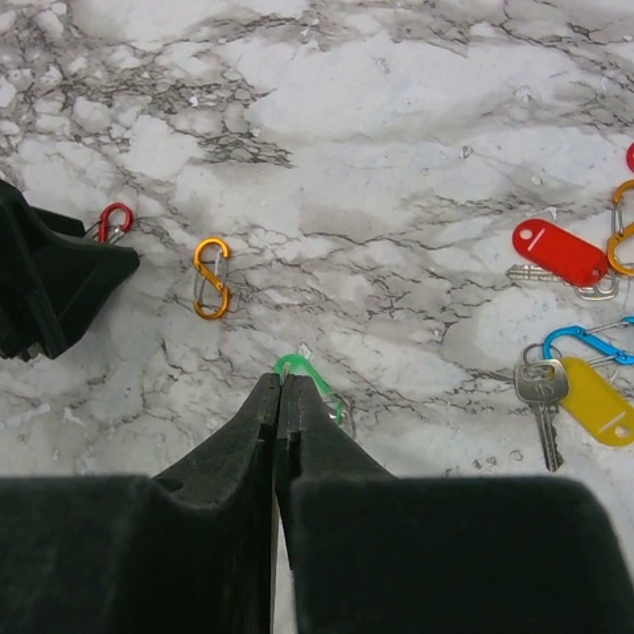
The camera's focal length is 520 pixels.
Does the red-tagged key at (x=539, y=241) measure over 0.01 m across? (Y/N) Y
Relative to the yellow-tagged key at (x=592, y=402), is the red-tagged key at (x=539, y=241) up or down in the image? up
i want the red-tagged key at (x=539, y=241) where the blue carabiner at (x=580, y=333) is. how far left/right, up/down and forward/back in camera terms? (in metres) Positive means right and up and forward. [+0.01, -0.05, -0.02]
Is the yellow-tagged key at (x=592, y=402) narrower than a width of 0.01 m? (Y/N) N
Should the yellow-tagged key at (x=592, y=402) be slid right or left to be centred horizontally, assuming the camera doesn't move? left
